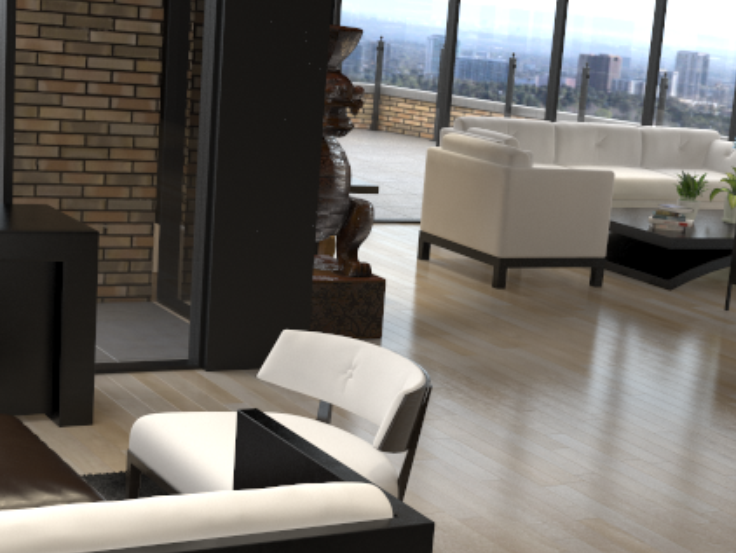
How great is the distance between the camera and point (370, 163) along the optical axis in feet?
38.5

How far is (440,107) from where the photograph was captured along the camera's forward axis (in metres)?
11.9

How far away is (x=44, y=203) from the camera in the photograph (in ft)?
21.4

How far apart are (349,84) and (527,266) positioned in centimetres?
244

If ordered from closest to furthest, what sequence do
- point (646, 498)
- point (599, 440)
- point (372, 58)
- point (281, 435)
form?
point (281, 435), point (646, 498), point (599, 440), point (372, 58)

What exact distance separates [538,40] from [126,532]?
9997mm

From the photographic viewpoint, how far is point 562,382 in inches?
283

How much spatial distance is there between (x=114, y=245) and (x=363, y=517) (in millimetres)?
4030

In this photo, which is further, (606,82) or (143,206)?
(606,82)

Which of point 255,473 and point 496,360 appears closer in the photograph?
point 255,473

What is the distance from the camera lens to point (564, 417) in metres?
6.57

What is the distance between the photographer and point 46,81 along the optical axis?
6428 mm

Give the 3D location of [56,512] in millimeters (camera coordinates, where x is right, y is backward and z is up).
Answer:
(-518, -2623, -396)

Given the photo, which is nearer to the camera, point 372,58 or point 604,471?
point 604,471

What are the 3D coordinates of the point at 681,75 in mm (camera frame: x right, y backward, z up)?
(2635, -12932, 1689)

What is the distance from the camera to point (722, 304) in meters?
9.60

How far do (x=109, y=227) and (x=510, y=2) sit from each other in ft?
20.0

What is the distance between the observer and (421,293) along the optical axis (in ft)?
29.9

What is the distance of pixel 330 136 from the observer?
7.75 m

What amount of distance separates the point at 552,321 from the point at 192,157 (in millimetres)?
2652

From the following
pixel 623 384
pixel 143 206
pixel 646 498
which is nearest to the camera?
pixel 646 498

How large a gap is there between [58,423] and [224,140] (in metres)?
1.50

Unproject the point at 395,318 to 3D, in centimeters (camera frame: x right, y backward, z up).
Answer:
(15, -835, -23)
